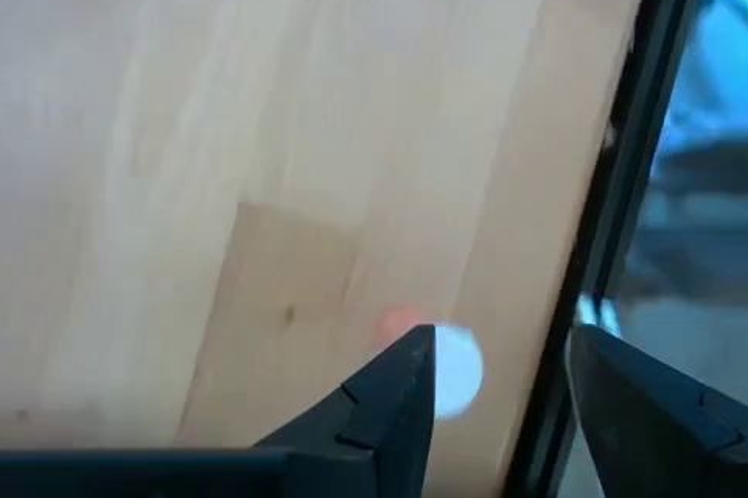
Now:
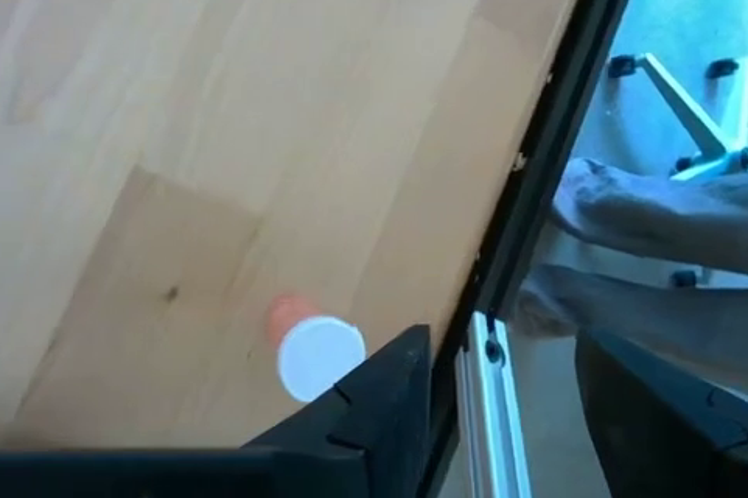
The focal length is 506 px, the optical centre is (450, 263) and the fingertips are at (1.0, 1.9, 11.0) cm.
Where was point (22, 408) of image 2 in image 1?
[181, 428]
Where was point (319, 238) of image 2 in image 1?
[418, 246]
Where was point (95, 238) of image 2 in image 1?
[218, 272]
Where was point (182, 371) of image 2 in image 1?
[308, 385]
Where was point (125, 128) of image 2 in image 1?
[228, 166]
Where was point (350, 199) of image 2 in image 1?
[443, 203]
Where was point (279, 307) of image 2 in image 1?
[388, 317]
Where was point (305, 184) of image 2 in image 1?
[398, 194]
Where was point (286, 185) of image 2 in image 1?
[380, 198]
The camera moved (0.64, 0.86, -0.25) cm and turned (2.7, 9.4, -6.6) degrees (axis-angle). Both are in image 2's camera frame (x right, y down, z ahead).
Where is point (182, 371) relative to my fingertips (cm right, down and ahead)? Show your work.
Match in image 1: (308, 385)
Lens distortion: small
Corrected for the turn = (308, 385) rotated by (-2.7, -9.4, 6.6) degrees = (195, 396)
Shift in y = 396 - 371 = 25 px
Pixels from centre = 396 - 263 = 133 px
Depth = (focal length · move down - pixels from centre · move ahead) / shift = (506 · 0.86 - 133 · (-0.25)) / 25 = (435.16 - (-33.25)) / 25 = 468.41 / 25 = 18.7 cm
Right of the camera = (x - centre x) · depth / focal length = (182 - 450) · 18.7 / 506 = -9.9 cm
Down from the camera = (y - centre y) · depth / focal length = (371 - 263) · 18.7 / 506 = 4.0 cm
From the fingertips = (right, down, depth) - fingertips = (-9.9, 4.0, 18.7) - (1.0, 1.9, 11.0) = (-10.9, 2.1, 7.7) cm
Between the fingers? no
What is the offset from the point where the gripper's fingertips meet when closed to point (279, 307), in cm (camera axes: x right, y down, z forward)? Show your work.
Match in image 1: (388, 317)
Lens distortion: small
Corrected for the turn = (388, 317) rotated by (-2.7, -9.4, 6.6) degrees = (293, 331)
Shift in y = 331 - 307 = 24 px
Pixels from centre = 331 - 263 = 68 px
Depth = (focal length · move down - pixels from centre · move ahead) / shift = (506 · 0.86 - 68 · (-0.25)) / 24 = (435.16 - (-17)) / 24 = 452.16 / 24 = 18.8 cm
Right of the camera = (x - centre x) · depth / focal length = (279 - 450) · 18.8 / 506 = -6.4 cm
Down from the camera = (y - centre y) · depth / focal length = (307 - 263) · 18.8 / 506 = 1.6 cm
From the fingertips = (right, down, depth) - fingertips = (-6.4, 1.6, 18.8) - (1.0, 1.9, 11.0) = (-7.4, -0.3, 7.8) cm
Between the fingers? no
